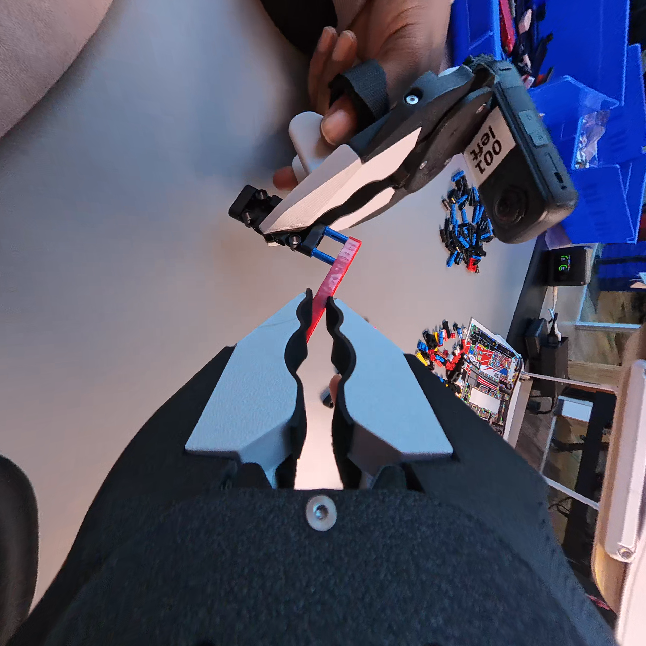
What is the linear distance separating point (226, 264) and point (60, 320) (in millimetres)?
90

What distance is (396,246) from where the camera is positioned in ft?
0.93

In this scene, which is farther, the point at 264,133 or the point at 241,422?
the point at 264,133

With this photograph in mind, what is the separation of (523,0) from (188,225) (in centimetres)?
58.8

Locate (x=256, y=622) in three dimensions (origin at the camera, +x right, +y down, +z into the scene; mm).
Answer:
(-9, 42, 38)

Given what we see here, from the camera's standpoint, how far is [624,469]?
29.1cm

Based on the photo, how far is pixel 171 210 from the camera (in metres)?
0.16

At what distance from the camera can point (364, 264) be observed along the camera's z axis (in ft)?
0.85

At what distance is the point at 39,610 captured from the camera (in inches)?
1.65

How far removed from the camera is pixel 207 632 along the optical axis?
0.123ft

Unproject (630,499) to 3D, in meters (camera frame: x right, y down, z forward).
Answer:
(0.314, 0.180, 0.277)

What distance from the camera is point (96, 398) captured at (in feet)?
0.48

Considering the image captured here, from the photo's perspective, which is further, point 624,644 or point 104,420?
point 624,644

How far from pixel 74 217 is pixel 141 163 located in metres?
0.05

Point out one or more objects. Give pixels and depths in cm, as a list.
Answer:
- pale grey counter (122, 244): 14.9 cm
- printed sheet (489, 381): 42.1 cm

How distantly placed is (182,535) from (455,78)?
0.21 meters

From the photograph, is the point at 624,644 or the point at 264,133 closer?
the point at 264,133

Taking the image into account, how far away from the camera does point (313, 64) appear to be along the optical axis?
0.18 meters
